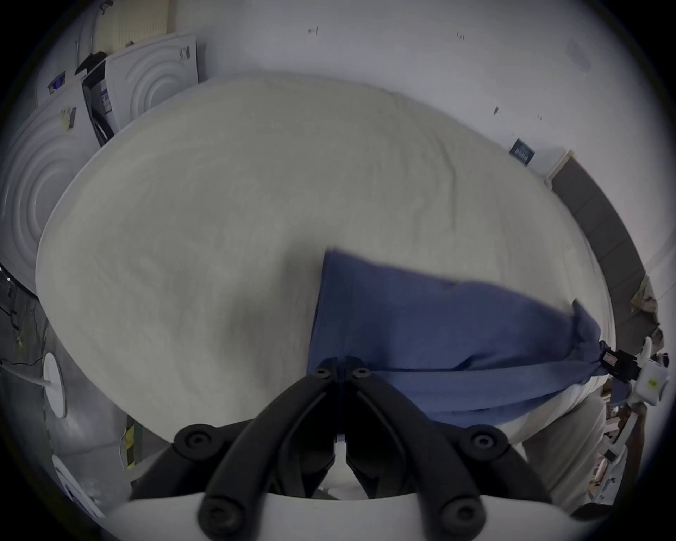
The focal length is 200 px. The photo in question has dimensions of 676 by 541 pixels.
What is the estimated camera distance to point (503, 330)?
0.164 metres

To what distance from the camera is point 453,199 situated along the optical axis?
26.2cm

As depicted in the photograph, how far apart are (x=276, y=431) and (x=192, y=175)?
0.282 meters

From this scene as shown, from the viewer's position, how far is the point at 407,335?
0.501 feet

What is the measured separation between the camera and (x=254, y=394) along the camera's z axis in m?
0.114

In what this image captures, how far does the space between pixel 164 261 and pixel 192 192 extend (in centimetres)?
9.4

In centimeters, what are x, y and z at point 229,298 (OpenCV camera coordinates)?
(-8.5, 2.1, 14.1)

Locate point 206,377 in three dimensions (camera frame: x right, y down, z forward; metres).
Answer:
(-0.095, 0.077, 0.111)

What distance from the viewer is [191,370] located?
110mm

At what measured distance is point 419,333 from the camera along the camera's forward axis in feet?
0.510

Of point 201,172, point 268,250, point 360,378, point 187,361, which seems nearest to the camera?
point 360,378

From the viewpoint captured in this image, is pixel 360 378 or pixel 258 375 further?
pixel 258 375

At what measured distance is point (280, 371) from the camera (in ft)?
0.413

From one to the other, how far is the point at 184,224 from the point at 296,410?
0.655 ft

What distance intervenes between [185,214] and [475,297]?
31.7 cm

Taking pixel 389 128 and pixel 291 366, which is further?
pixel 389 128

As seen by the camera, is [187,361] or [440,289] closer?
[187,361]

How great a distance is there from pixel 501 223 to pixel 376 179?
249mm

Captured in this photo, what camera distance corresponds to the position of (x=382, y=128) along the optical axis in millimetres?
332

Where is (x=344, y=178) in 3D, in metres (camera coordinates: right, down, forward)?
(0.008, -0.114, 0.231)

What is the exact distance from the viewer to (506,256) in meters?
0.237

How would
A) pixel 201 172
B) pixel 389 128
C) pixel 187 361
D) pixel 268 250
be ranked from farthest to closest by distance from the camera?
pixel 389 128 > pixel 201 172 > pixel 268 250 > pixel 187 361

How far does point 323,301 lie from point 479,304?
159 mm
